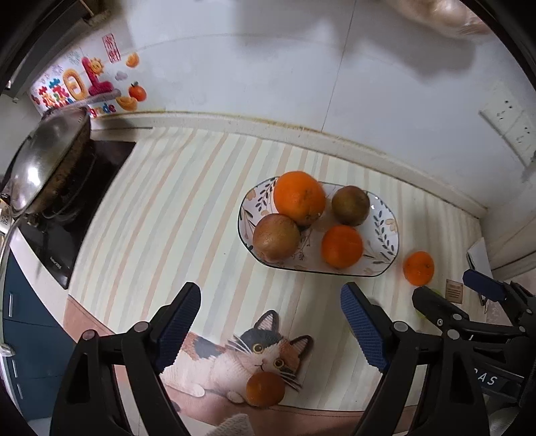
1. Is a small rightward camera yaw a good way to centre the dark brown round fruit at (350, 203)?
Yes
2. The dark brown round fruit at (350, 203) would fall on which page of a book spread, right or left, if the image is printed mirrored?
Left
